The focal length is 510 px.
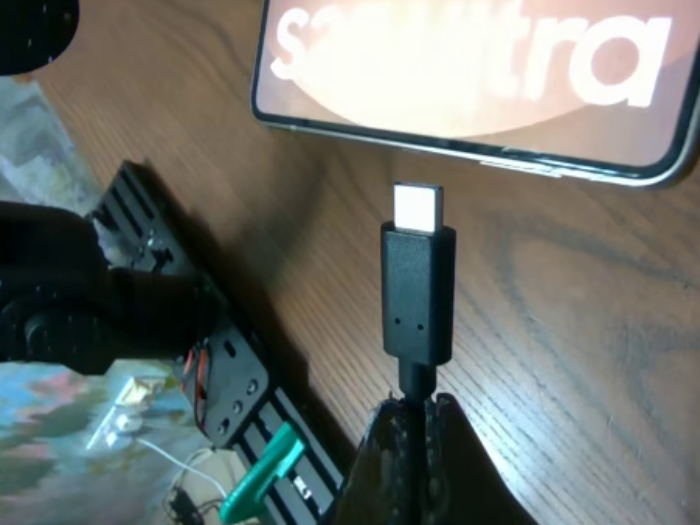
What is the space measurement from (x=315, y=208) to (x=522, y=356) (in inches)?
7.19

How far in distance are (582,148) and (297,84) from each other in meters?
0.054

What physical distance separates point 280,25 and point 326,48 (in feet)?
0.045

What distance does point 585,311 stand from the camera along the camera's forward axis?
9.79 inches

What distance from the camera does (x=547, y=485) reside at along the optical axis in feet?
0.809

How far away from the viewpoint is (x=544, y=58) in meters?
0.062

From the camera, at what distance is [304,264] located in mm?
369

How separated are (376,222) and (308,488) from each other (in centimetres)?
17.1

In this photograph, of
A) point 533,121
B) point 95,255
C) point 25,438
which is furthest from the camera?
point 25,438

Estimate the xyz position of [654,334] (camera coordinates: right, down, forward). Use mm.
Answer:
(146, 35, 228)

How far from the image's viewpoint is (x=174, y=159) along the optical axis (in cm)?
48.9

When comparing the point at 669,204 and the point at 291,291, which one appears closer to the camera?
the point at 669,204

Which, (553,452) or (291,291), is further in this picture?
(291,291)

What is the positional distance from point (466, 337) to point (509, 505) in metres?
0.230

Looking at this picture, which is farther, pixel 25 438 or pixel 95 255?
pixel 25 438

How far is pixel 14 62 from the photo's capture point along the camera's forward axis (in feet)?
0.619

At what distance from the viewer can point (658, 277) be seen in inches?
9.09

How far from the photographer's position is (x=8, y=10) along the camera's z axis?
17.6 centimetres

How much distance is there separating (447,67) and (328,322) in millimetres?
286

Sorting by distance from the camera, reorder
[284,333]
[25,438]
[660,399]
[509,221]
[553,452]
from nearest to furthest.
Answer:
[660,399] → [553,452] → [509,221] → [284,333] → [25,438]

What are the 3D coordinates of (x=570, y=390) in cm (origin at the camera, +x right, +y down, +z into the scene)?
(11.3, 6.5, 24.7)

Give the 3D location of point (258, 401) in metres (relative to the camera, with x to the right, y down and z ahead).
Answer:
(-0.059, 0.091, 0.338)

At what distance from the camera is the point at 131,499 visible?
1.547 meters
